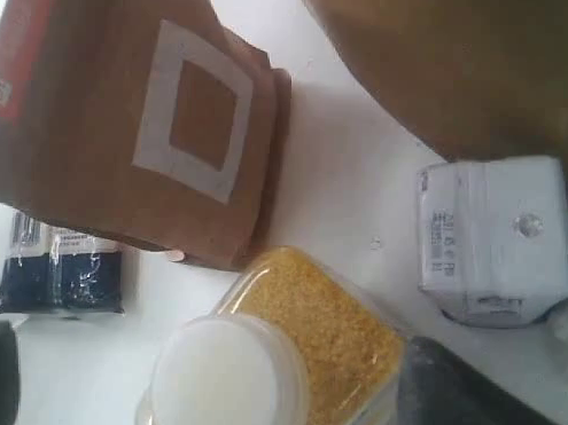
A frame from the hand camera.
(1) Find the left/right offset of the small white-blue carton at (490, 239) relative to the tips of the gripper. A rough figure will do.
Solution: right by 3 in
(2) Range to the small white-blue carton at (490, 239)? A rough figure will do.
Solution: 7 in
